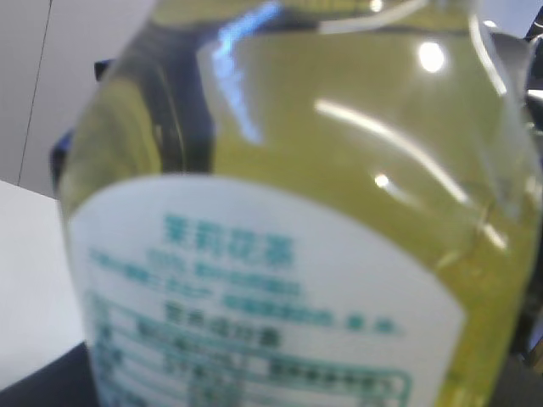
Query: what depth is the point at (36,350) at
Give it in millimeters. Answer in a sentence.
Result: The camera sees the point at (36,350) at a depth of 427 mm.
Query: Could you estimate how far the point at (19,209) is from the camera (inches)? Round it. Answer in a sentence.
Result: Looking through the camera, the point at (19,209) is about 25 in away.
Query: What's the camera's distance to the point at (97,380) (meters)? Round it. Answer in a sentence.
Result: From the viewpoint of this photo, the point at (97,380) is 0.07 m away.
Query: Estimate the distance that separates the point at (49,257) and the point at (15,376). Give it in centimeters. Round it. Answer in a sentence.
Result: The segment joining the point at (49,257) and the point at (15,376) has a length of 19 cm.
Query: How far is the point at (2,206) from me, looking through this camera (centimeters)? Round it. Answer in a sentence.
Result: The point at (2,206) has a depth from the camera of 61 cm.
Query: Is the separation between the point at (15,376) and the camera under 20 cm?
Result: No.
